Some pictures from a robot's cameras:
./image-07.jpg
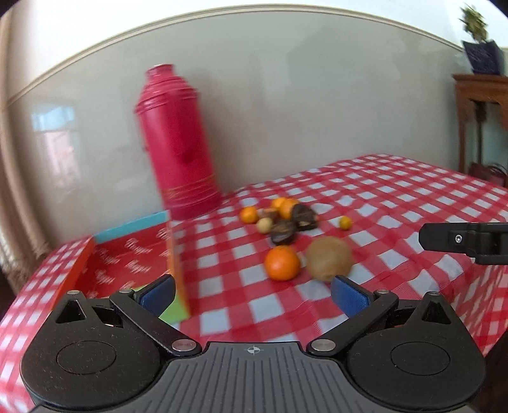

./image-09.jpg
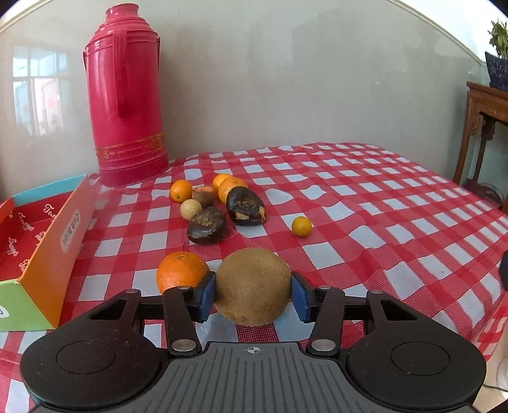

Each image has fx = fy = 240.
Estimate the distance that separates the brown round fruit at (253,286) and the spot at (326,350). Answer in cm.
7.2 cm
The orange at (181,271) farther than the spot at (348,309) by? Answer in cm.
6.5 cm
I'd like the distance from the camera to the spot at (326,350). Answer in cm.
5.9 cm
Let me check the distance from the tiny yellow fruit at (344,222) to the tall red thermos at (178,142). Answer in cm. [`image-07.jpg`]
34.4 cm
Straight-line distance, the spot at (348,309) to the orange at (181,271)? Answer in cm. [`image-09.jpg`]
11.1 cm
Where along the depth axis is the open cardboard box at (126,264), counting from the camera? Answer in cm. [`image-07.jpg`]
36.8 cm
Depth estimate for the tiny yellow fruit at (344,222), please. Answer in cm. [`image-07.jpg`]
32.9 cm
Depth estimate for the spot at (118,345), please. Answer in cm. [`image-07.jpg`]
5.4 cm
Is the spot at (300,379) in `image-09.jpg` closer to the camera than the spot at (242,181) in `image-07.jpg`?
Yep
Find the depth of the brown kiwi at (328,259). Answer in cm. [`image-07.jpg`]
23.3 cm
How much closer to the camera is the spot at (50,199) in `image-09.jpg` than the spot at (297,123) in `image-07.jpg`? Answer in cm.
37.6 cm
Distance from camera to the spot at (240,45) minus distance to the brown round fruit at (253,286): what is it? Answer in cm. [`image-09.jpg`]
30.8 cm
